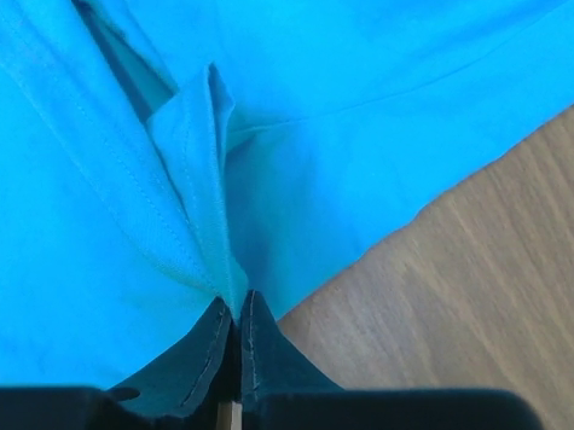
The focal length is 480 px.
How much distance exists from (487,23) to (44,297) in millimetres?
208

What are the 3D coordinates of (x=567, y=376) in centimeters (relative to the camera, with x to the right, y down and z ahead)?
(12.4, 7.1, 21.3)

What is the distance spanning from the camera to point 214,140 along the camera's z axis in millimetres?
162

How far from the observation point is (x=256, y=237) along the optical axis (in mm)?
192

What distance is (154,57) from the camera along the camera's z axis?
7.27 inches

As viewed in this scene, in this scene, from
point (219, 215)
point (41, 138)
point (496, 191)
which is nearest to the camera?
point (219, 215)

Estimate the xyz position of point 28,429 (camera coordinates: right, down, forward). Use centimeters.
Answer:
(-1.9, 1.6, 3.3)

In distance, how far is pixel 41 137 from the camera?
0.606 ft

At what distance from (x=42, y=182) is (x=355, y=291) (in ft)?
0.450

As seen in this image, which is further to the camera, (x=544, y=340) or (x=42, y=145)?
(x=544, y=340)

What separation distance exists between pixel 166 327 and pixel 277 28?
12.8 cm

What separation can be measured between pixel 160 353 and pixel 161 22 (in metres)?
0.138

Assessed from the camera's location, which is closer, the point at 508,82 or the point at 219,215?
the point at 219,215

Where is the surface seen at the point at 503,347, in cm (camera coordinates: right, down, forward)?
(9.5, 5.8, 21.1)

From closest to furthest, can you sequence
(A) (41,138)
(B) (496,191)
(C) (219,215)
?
(C) (219,215), (A) (41,138), (B) (496,191)

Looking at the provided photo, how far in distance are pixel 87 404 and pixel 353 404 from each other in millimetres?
22

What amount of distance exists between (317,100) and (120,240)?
0.317ft

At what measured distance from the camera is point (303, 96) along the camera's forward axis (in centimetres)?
19.1

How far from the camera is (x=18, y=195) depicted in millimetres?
186

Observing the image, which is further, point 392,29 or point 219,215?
point 392,29

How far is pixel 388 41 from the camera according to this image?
19.1 centimetres

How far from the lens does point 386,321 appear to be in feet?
0.684

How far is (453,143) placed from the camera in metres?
0.199
